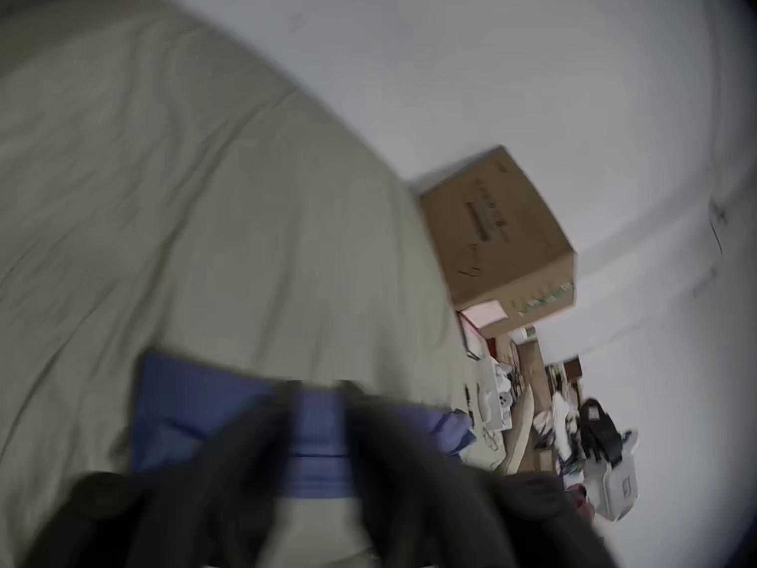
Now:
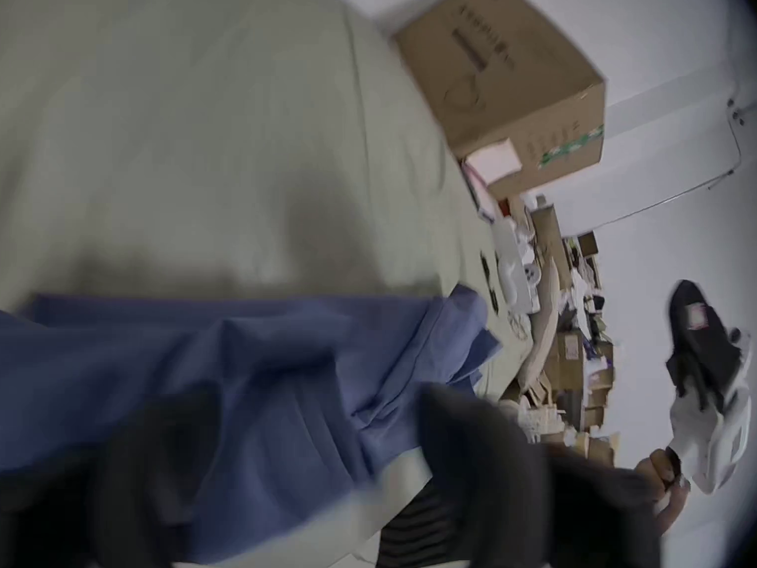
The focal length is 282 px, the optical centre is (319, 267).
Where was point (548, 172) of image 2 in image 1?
[529, 316]
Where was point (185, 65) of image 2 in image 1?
[337, 279]
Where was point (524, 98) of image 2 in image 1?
[511, 269]
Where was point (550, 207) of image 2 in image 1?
[535, 340]
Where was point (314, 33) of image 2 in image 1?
[381, 231]
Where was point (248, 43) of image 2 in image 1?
[357, 255]
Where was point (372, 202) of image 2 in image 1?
[407, 358]
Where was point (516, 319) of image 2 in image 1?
[490, 434]
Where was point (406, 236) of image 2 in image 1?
[421, 376]
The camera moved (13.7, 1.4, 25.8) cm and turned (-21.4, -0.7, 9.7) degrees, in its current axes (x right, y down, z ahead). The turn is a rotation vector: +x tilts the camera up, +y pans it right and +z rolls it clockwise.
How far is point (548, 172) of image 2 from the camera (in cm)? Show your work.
In image 1: (529, 316)
Lens distortion: too large to triangulate
Estimated depth ≈ 75.0 cm
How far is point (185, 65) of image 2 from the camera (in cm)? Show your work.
In image 1: (337, 279)
Lens distortion: too large to triangulate
Estimated depth ≈ 18.1 cm
